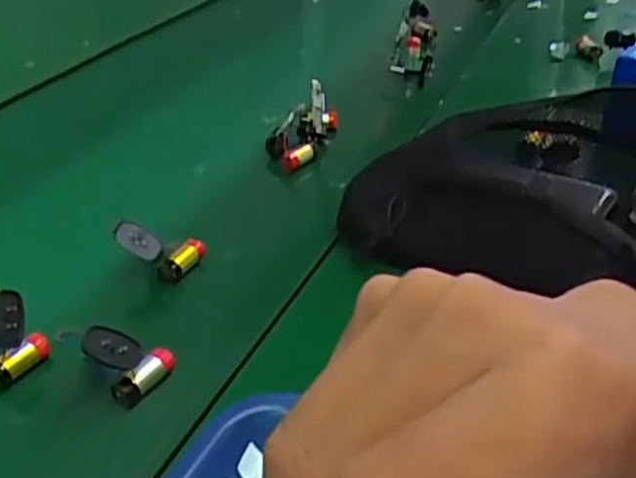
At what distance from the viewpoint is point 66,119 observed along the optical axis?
1.641 metres

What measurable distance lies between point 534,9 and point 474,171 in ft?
2.205

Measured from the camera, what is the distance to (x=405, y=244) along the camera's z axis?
0.498 m

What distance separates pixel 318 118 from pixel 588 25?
23.14 inches

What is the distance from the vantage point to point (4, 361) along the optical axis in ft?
1.347

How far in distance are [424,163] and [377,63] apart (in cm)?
33.7

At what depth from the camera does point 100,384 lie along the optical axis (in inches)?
17.45

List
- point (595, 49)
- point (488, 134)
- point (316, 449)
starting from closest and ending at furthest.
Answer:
1. point (316, 449)
2. point (488, 134)
3. point (595, 49)

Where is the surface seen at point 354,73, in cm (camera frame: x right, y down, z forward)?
(4.1, -18.8, 82.3)

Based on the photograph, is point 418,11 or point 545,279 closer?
point 545,279

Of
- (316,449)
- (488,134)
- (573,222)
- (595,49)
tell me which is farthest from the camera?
(595,49)

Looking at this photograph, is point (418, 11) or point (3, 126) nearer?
point (418, 11)

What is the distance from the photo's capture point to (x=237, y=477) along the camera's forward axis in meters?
0.338

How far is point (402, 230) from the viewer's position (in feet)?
1.637

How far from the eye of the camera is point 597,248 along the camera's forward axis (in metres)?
0.457

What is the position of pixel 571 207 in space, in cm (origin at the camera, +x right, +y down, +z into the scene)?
(16.5, -2.0, 47.1)

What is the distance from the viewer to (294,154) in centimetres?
63.4

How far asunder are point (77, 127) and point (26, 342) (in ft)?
4.387

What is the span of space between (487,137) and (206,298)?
0.841 feet

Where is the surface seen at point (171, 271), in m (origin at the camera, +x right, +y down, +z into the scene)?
(-0.099, 0.022, 0.487)

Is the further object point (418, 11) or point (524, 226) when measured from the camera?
point (418, 11)

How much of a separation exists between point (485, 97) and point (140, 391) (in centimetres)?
55.1

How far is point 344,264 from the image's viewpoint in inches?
19.98
